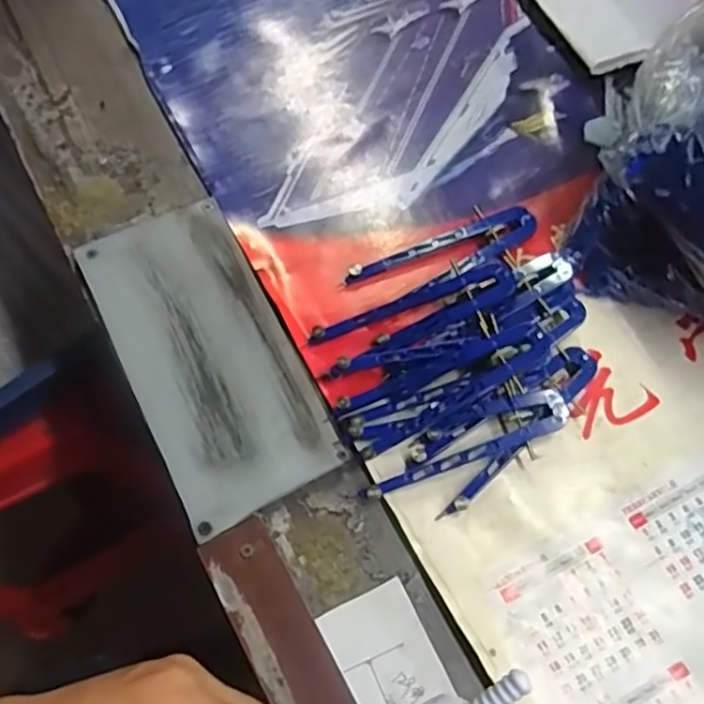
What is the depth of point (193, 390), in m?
0.389
